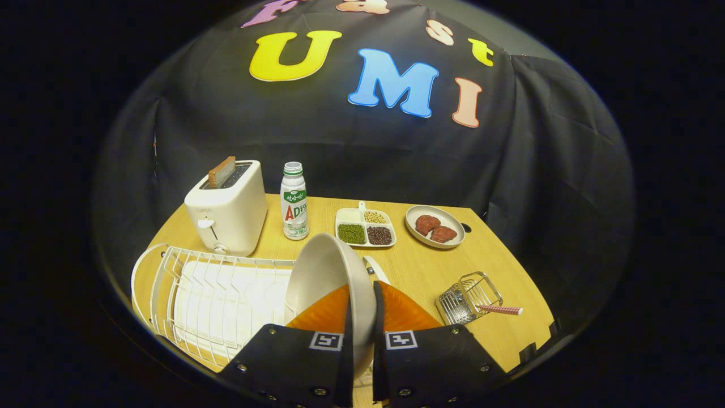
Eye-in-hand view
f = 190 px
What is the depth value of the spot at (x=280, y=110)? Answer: Looks like 19.2 inches.
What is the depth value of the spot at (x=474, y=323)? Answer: Looks like 10.3 inches.
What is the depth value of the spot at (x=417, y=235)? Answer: Looks like 18.8 inches.
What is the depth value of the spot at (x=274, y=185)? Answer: Looks like 24.9 inches.
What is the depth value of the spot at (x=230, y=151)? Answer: Looks like 19.8 inches.
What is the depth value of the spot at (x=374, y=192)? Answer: Looks like 30.5 inches.
